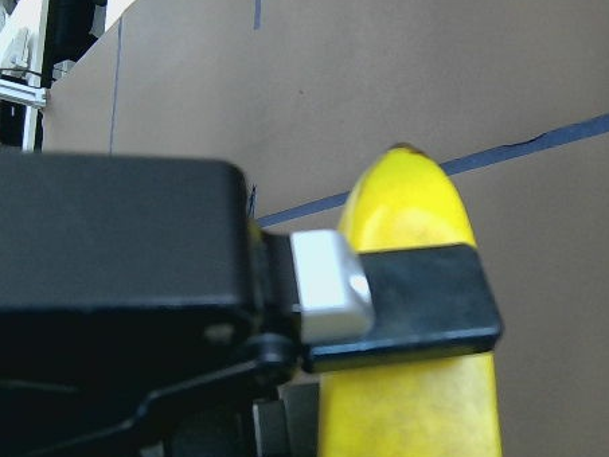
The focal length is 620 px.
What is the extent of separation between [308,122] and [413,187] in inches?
16.81

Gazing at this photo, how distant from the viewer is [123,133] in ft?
2.986

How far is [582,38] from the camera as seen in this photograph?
13.41 inches

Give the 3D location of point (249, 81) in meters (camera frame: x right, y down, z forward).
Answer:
(-0.056, -0.149, 0.636)

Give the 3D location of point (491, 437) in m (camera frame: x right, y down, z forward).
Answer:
(0.034, 0.038, 0.111)

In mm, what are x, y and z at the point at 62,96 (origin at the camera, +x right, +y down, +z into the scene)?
(-455, -249, 1199)

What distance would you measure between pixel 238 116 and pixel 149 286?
22.30 inches

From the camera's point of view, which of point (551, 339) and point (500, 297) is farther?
point (500, 297)

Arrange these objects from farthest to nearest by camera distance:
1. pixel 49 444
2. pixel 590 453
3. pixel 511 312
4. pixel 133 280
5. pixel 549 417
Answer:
1. pixel 511 312
2. pixel 549 417
3. pixel 590 453
4. pixel 49 444
5. pixel 133 280

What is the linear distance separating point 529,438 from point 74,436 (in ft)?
0.923

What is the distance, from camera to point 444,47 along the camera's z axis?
1.394 feet

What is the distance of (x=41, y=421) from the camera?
11.7 cm

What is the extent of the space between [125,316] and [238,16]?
63.0 centimetres

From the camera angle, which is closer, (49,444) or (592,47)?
(49,444)

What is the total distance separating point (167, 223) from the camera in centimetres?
9.9

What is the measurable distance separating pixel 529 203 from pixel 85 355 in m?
0.304

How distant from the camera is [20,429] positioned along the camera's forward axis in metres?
0.118

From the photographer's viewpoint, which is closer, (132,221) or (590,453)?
(132,221)

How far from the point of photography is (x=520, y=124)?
0.366 meters

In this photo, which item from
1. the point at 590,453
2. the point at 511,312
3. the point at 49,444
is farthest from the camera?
the point at 511,312

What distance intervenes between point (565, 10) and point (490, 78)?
58mm

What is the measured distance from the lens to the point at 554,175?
1.127ft

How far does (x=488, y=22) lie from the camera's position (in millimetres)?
396
